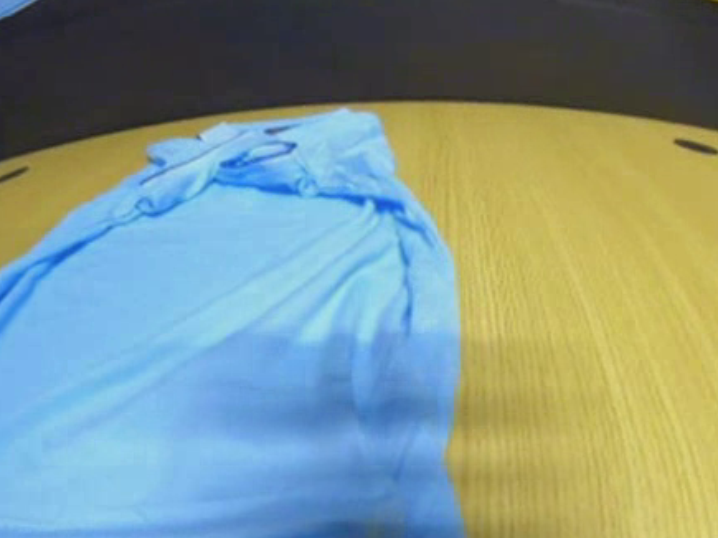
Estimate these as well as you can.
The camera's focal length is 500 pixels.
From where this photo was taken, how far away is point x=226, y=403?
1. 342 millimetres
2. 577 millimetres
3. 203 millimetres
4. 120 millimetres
3
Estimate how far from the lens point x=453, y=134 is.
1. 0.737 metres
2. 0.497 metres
2
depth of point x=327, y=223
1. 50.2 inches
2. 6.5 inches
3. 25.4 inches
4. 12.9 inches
4
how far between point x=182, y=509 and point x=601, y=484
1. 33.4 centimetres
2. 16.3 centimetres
2
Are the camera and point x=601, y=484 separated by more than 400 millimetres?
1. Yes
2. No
2
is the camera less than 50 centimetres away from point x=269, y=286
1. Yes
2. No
1
